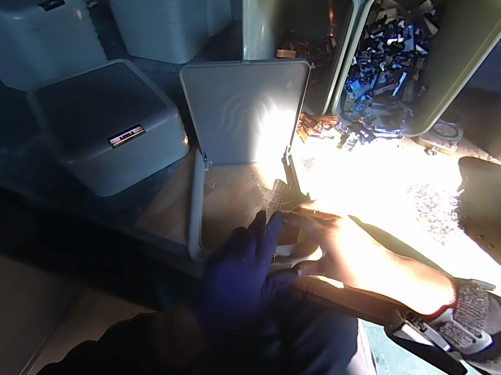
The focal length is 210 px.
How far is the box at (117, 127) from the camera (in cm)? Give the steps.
Edges: (54, 156), (169, 98)
Physical size ≈ 26.8 cm
Apparent size = √((169 - 54)² + (156 - 98)²) = 129 px
Depth = focal length × physical size / apparent size = 210 × 26.8 / 129 = 43.6 cm
